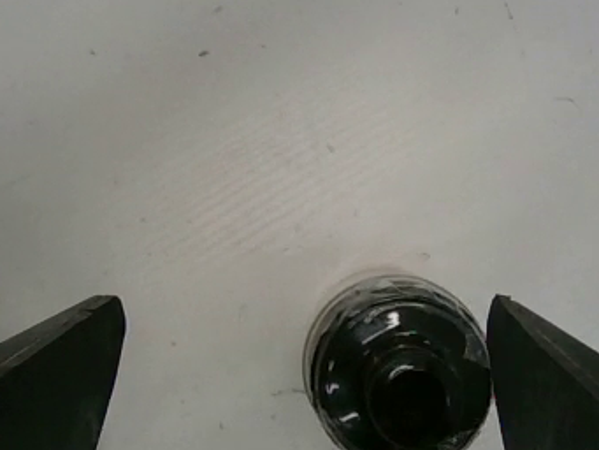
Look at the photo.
[request] Tell me the distance from the viewpoint to the black-capped shaker @ 397,371.
[reply] 18.5 cm
[request] Tell me the distance from the viewpoint to the surface at 517,438.
[reply] 12.7 cm
[request] Tell me the distance from the viewpoint to the surface at 294,306.
[reply] 31.9 cm
[request] Tell me the distance from the viewpoint to the surface at 120,197.
[reply] 32.4 cm
